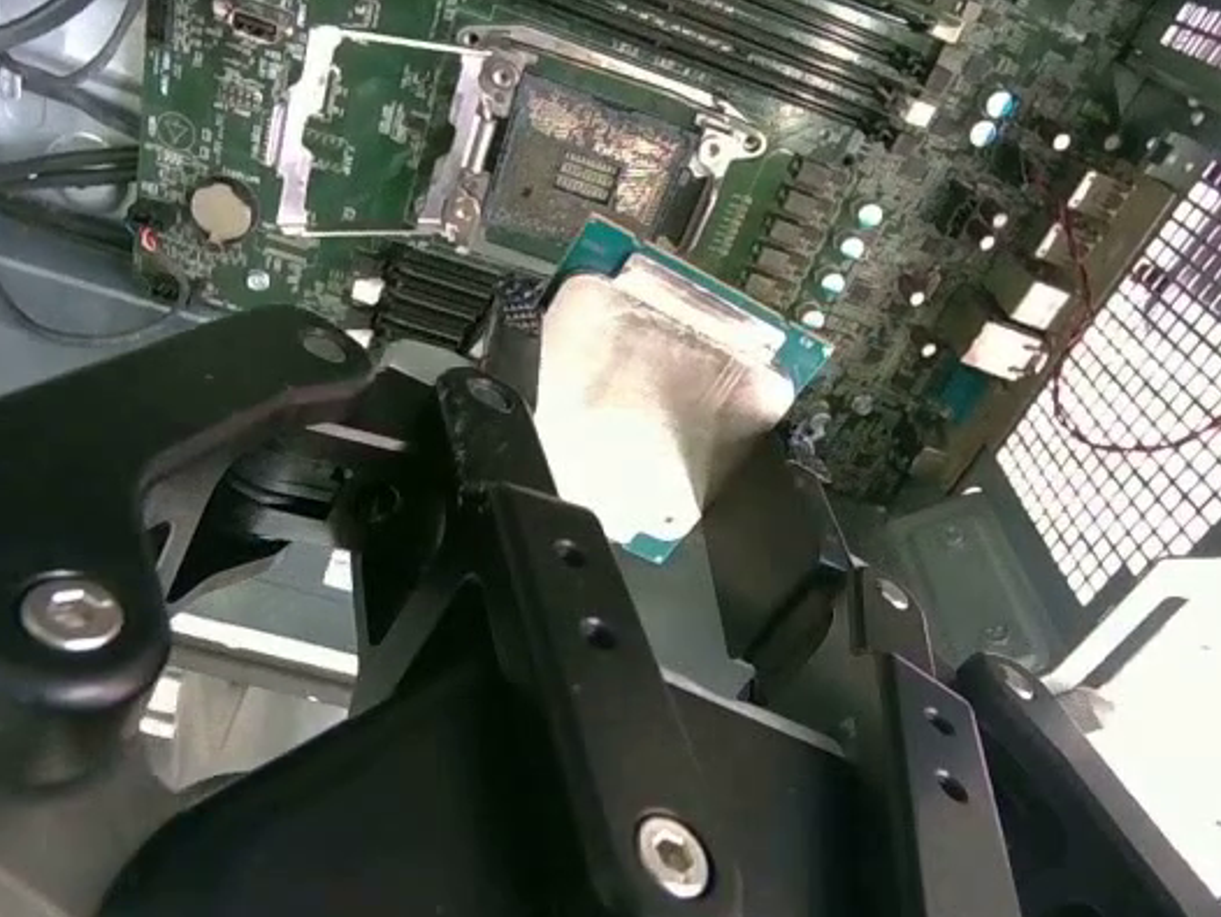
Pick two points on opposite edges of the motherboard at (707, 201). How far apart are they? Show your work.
True size ≈ 30.7 cm
Endpoints: (138, 201), (1059, 201)
Apparent size = 1059 - 138 = 921 px
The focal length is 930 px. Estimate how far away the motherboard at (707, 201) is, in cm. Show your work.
Depth = focal length × true size / apparent size = 930 × 30.7 / 921 = 31.0 cm
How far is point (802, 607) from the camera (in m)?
0.12
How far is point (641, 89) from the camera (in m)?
0.29
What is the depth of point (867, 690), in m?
0.10
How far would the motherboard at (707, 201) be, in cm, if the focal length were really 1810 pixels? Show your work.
Depth = focal length × true size / apparent size = 1810 × 30.7 / 921 = 60.3 cm
